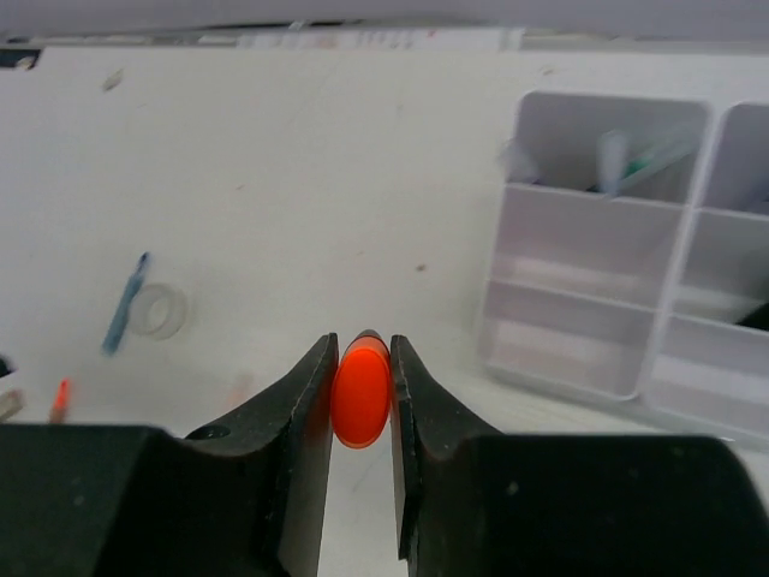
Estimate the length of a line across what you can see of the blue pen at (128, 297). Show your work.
True size ≈ 10.6 cm
Edge pixels: (107, 353), (146, 252)
Apparent size = √((146 - 107)² + (353 - 252)²) = 108 px
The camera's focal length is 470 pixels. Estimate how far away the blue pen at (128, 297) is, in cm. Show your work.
Depth = focal length · true size / apparent size = 470 · 10.6 / 108 = 46.1 cm
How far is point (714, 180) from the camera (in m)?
0.266
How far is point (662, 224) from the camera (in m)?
0.251
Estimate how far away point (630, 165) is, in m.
0.269
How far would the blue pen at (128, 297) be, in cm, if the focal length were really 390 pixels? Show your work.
Depth = focal length · true size / apparent size = 390 · 10.6 / 108 = 38.3 cm
